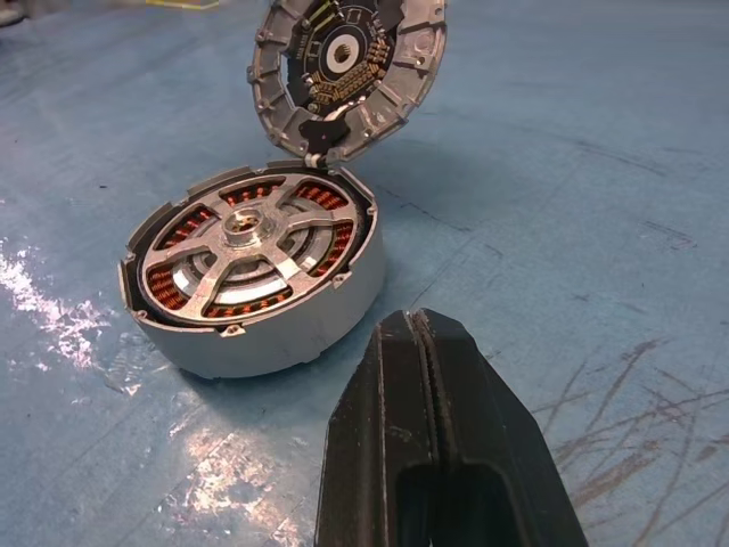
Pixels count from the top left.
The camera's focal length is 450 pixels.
Of the two, the surface at <445, 194> and the surface at <273, 504>, the one nearest the camera is the surface at <273, 504>.
A string stretched from the surface at <418, 236> to the surface at <296, 478> would measure 111 millimeters.
The surface at <296, 478> appears at a camera distance of 131 millimeters.
Along the camera's viewing axis, the surface at <603, 474> is 118 millimeters out.
The distance of the surface at <704, 515> from the surface at <273, 504> is about 110 millimeters.
